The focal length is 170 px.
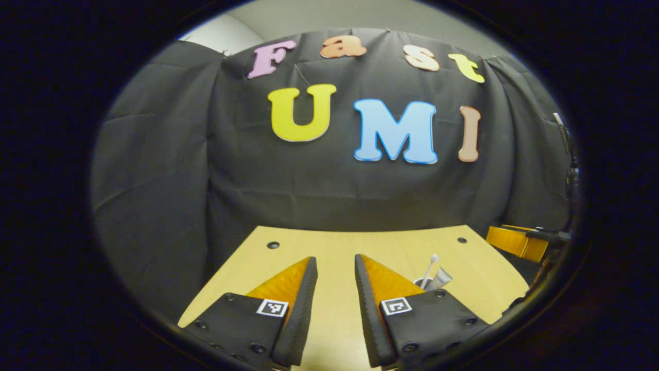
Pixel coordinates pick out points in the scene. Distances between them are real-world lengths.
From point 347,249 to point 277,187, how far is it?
535 millimetres

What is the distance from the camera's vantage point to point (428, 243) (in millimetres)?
704

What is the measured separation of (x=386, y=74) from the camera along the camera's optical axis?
66.9 cm

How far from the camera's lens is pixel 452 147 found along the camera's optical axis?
0.715 m

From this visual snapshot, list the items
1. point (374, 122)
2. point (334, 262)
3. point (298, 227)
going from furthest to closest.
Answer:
point (298, 227) > point (374, 122) > point (334, 262)

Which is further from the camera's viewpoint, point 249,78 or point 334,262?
point 249,78

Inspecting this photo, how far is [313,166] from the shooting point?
0.852 metres

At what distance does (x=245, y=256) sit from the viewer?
0.604 m

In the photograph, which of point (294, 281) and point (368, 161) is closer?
point (294, 281)

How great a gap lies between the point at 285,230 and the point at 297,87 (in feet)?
3.057

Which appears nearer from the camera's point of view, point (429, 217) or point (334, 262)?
point (334, 262)

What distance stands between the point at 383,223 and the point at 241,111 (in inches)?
45.82

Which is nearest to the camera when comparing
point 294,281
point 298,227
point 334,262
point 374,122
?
point 294,281

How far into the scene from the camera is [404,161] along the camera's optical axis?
767 mm

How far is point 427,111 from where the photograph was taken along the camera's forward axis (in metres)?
0.688

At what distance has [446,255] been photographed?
58.1 cm

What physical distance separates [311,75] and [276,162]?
0.619 meters

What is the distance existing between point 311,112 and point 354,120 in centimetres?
24.1

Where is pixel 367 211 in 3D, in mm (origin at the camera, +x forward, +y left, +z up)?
(881, -205, -141)

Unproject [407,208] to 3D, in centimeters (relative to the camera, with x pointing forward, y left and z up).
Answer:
(84.4, -43.4, -13.1)

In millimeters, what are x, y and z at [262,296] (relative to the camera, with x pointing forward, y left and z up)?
(73, 41, -74)

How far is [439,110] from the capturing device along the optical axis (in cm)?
67.4

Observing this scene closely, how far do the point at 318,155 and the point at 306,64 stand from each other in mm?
672
